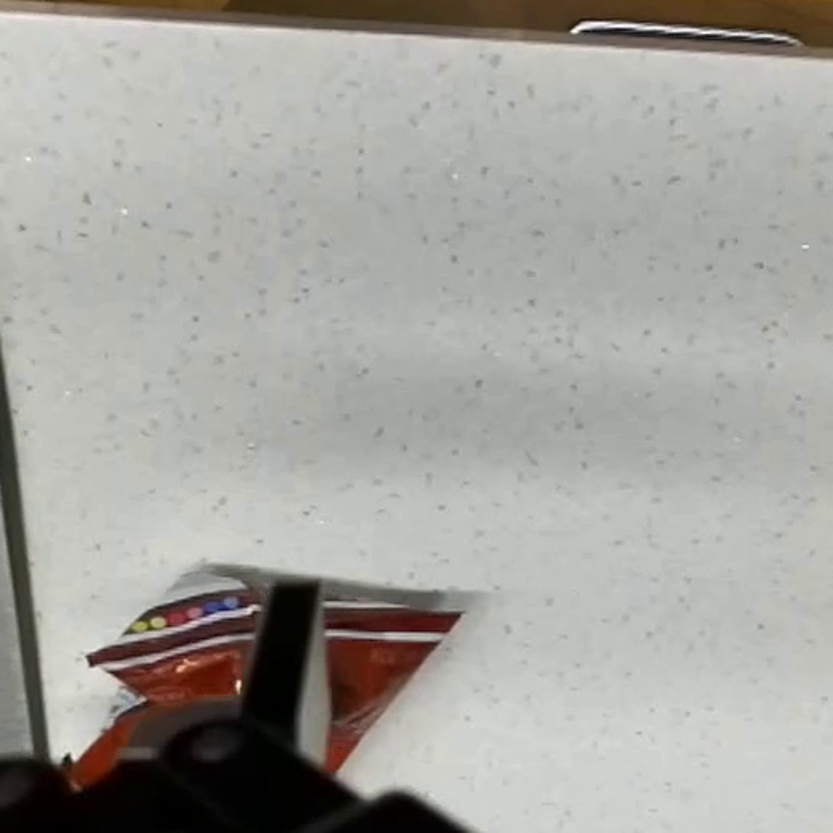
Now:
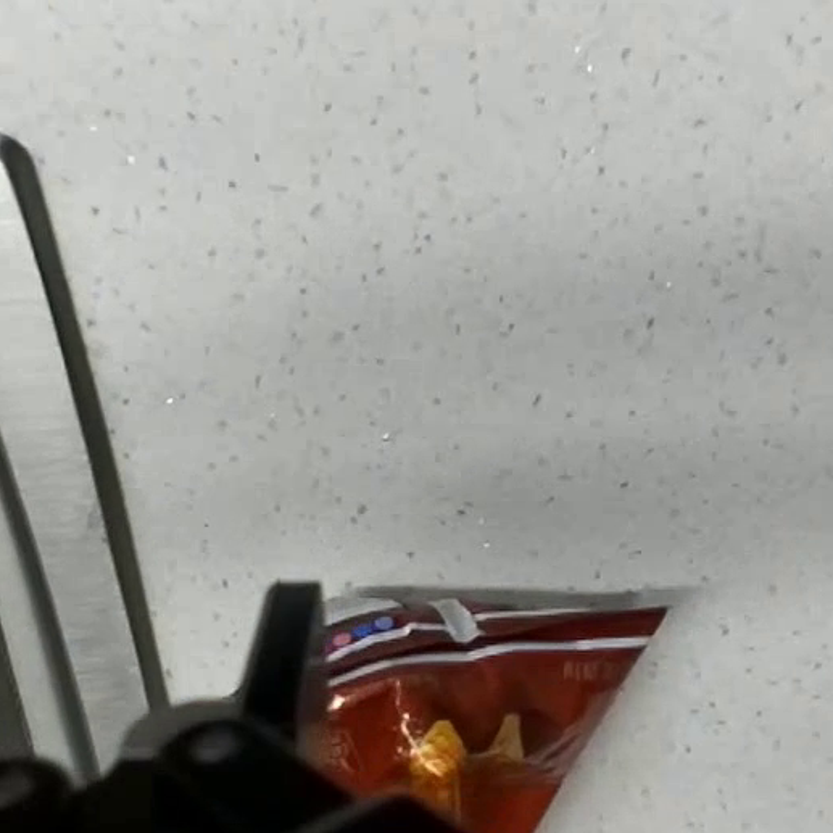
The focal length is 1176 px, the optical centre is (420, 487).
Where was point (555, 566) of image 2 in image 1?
[378, 564]
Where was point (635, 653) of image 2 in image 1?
[432, 645]
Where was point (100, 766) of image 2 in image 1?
out of view
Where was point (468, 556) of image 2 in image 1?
[307, 548]
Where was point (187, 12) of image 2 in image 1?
[124, 78]
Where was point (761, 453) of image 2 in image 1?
[554, 495]
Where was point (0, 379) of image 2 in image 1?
out of view
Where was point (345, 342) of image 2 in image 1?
[225, 364]
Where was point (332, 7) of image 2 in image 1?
[248, 95]
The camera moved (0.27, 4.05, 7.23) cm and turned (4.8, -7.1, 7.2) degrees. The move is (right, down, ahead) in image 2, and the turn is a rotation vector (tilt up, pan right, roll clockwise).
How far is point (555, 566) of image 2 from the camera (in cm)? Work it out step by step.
In image 1: (378, 564)
Lens distortion: small
Corrected for the turn = (378, 564) rotated by (-4.8, 7.1, -7.2) degrees = (540, 660)
Parallax in y = 660 - 566 = 94 px
Pixels from centre = 660 - 487 = 173 px
Depth = (focal length × move down - pixels from centre × move ahead) / parallax = (1176 × 4.05 - 173 × 7.23) / 94 = (4762.8 - 1250.79) / 94 = 3512.01 / 94 = 37.4 cm
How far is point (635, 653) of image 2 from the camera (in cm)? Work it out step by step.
In image 1: (432, 645)
Lens distortion: small
Corrected for the turn = (432, 645) rotated by (-4.8, 7.1, -7.2) degrees = (606, 737)
Parallax in y = 737 - 653 = 84 px
Pixels from centre = 737 - 487 = 250 px
Depth = (focal length × move down - pixels from centre × move ahead) / parallax = (1176 × 4.05 - 250 × 7.23) / 84 = (4762.8 - 1807.5) / 84 = 2955.3 / 84 = 35.2 cm
